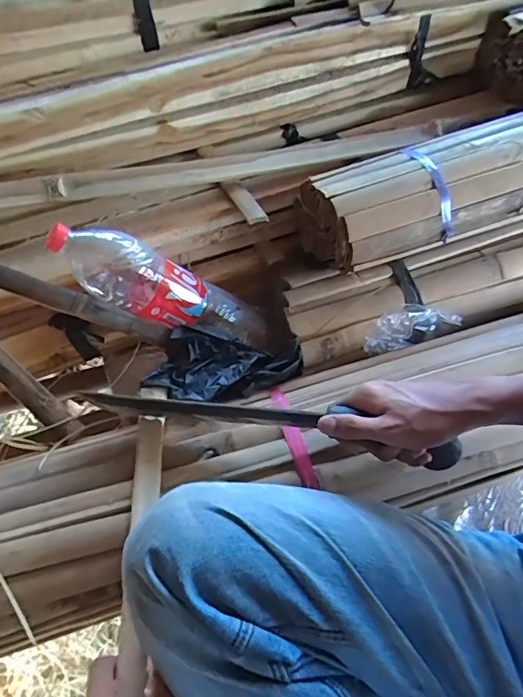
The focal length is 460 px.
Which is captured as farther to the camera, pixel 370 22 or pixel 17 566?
pixel 370 22

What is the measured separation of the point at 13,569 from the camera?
447mm

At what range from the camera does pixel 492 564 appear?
0.420m

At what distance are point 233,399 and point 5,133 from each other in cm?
44.4

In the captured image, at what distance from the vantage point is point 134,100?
1.999 feet

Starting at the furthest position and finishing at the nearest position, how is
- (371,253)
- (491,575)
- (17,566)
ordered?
(371,253)
(17,566)
(491,575)

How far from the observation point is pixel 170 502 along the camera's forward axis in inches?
14.65

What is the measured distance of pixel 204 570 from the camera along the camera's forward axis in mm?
336

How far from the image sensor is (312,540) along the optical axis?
0.373m

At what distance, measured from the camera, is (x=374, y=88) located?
0.747 m

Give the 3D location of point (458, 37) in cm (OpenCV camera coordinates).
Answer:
(31.3, -49.3, 72.8)

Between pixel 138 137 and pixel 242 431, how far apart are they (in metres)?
0.441

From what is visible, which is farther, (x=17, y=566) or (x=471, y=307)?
(x=471, y=307)

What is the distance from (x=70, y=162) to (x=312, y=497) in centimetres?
54.6

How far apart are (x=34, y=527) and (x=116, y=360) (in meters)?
0.298

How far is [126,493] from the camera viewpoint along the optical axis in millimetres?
483

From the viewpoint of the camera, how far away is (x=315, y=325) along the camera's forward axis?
603mm

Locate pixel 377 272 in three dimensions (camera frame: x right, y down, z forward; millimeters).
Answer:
(158, -103, 623)

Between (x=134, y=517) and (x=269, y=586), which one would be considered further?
(x=134, y=517)

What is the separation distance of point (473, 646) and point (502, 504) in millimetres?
256

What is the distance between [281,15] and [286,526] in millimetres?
694

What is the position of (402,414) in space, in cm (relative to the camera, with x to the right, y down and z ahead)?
(12.6, 5.9, 41.1)

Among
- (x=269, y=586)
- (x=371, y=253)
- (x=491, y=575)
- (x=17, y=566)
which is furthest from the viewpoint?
(x=371, y=253)
